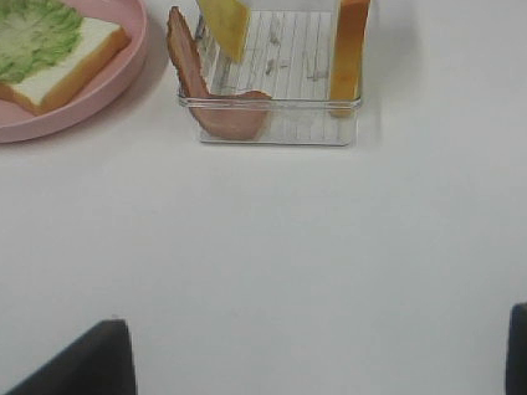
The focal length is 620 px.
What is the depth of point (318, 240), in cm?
41.4
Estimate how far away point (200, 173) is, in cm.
45.5
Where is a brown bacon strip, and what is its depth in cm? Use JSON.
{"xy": [229, 123], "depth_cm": 46.0}
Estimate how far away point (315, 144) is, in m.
0.469
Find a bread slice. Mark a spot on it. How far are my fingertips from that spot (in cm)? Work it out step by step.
Where the fingertips would meet: at (311, 354), depth ~ 12.0 cm
Bread slice: at (50, 88), depth ~ 48.0 cm
Forward = object depth - fingertip depth = 48.0 - 12.0 = 36.0 cm
Right of the fingertips ~ -20.0 cm
Down from the fingertips ~ -11.2 cm
Distance = sqrt(forward**2 + right**2 + down**2) = sqrt(36.0**2 + (-20.0)**2 + (-11.2)**2) = 42.7 cm
